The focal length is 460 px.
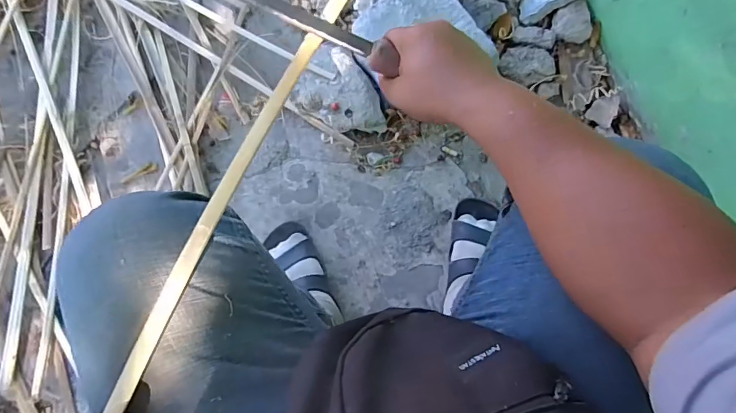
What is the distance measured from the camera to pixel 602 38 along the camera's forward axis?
783mm

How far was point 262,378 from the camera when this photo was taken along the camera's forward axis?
0.395 meters

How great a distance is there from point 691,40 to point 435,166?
1.365 ft

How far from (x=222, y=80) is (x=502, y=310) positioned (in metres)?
0.697

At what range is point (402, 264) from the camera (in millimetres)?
791

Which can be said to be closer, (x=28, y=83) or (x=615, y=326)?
(x=615, y=326)

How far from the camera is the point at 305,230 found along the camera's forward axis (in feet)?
2.625

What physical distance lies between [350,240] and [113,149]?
484 mm

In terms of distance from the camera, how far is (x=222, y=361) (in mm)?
386

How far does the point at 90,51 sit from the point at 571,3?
2.979ft

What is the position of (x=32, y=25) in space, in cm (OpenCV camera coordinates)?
(-67.8, -36.7, 90.1)

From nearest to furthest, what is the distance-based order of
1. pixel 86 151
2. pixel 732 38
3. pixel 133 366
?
pixel 133 366 → pixel 732 38 → pixel 86 151

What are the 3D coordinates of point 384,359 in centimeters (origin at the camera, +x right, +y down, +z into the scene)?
(1.1, 10.4, 32.2)

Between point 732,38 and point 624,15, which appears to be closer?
point 732,38

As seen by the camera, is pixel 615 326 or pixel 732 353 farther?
pixel 615 326

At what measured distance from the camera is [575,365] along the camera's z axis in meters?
0.369

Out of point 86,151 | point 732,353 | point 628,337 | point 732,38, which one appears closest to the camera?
point 732,353

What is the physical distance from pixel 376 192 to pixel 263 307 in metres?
0.433

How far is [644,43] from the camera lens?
0.703 meters

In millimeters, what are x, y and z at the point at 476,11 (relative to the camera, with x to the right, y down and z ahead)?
(198, -359, 815)

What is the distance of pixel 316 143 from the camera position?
2.783 feet

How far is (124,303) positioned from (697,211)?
0.417 meters

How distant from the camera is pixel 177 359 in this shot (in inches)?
14.74
